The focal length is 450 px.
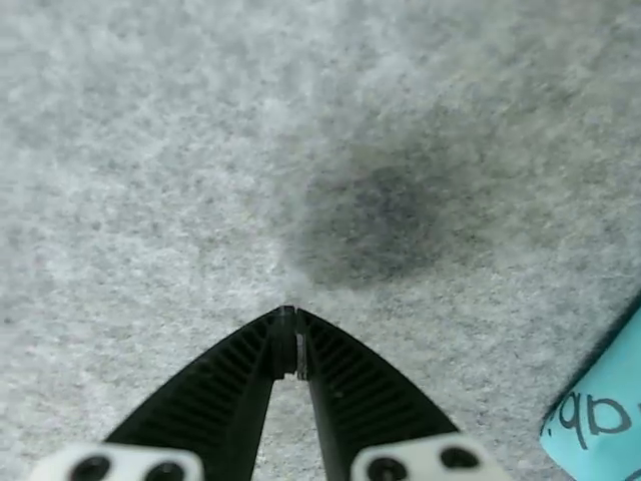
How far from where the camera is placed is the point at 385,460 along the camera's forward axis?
7.3cm

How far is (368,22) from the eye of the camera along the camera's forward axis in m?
0.096

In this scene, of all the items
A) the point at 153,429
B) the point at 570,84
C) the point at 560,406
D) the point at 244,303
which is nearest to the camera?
the point at 153,429

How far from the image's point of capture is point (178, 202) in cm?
11.8

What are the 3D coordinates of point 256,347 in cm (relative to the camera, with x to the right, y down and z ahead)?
(-1.3, 2.7, 11.2)

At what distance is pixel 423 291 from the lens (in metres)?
0.135

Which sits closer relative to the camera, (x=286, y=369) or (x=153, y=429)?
(x=153, y=429)

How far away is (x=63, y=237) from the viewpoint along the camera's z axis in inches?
4.82

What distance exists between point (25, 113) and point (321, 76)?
0.223 ft

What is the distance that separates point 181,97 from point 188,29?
1.5 cm

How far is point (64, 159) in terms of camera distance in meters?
0.111

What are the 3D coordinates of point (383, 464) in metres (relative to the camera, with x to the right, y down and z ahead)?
(0.012, 0.036, 0.073)

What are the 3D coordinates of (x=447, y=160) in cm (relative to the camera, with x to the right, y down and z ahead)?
(3.4, -1.8, 11.3)

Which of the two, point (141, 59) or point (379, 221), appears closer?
point (141, 59)

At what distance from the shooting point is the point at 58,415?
16.1 centimetres

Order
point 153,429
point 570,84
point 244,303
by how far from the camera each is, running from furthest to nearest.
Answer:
point 244,303 → point 570,84 → point 153,429

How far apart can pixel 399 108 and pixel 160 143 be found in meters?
0.057

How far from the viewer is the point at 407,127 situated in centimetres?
10.8

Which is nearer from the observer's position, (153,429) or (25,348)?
(153,429)

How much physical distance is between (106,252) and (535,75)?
0.116 m

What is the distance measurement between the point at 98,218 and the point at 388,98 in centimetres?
7.9

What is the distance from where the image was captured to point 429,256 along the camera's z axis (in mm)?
129

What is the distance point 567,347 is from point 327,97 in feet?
0.377
